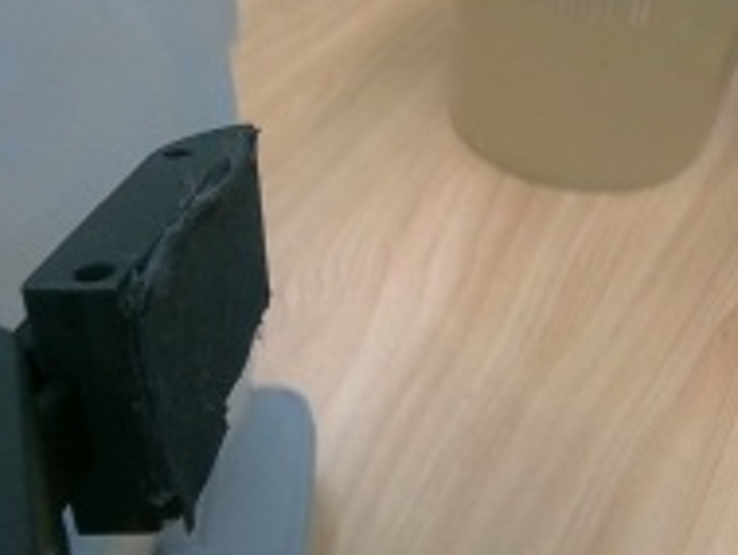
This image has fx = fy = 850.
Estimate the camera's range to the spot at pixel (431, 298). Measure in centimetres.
Approximately 33.7 centimetres.
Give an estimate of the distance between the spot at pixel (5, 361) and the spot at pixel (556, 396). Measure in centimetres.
About 25.0 centimetres.
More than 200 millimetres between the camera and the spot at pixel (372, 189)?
yep
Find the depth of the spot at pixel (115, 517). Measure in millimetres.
Estimated at 87 millimetres.
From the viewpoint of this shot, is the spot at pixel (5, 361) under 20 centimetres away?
yep
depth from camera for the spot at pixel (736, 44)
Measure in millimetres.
Around 330 millimetres.
